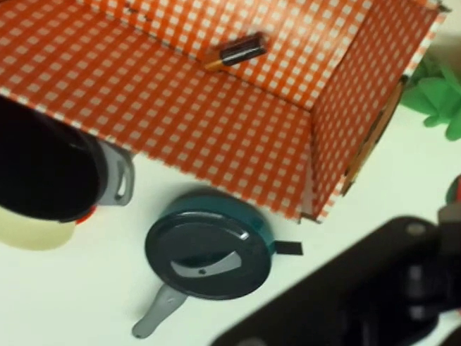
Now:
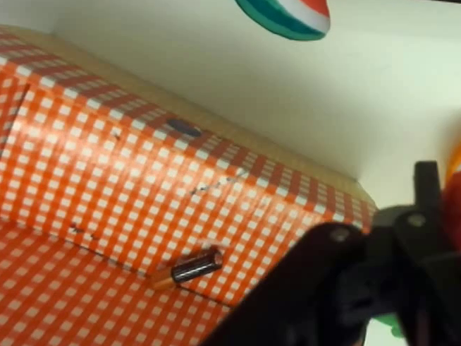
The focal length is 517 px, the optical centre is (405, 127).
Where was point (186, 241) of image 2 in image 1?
[233, 27]
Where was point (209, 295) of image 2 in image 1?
[254, 82]
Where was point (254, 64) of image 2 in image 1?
out of view
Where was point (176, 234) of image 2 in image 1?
[223, 18]
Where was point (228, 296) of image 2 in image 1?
[272, 85]
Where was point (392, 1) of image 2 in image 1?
out of view
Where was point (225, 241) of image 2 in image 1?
[269, 28]
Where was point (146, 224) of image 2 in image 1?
[195, 7]
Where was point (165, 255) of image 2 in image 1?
[213, 40]
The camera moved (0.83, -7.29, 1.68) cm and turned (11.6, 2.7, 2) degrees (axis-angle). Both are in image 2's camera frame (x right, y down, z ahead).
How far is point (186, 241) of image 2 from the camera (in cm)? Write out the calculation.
Match in image 1: (233, 27)
Lens distortion: small
Corrected for the turn = (233, 27) rotated by (-11.6, -2.7, -2) degrees = (207, 139)
Parallax in y = 139 - 241 = -102 px
Pixels from centre = 139 - 127 = 12 px
Depth = (focal length · move down - pixels from centre · move ahead) / parallax = (517 · (-7.29) - 12 · 1.68) / (-102) = (-3768.93 - 20.16) / (-102) = -3789.09 / (-102) = 37.1 cm
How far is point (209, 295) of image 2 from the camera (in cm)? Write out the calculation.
Match in image 1: (254, 82)
Lens distortion: small
Corrected for the turn = (254, 82) rotated by (-11.6, -2.7, -2) degrees = (227, 193)
Parallax in y = 193 - 295 = -102 px
Pixels from centre = 193 - 127 = 66 px
Depth = (focal length · move down - pixels from centre · move ahead) / parallax = (517 · (-7.29) - 66 · 1.68) / (-102) = (-3768.93 - 110.88) / (-102) = -3879.81 / (-102) = 38.0 cm
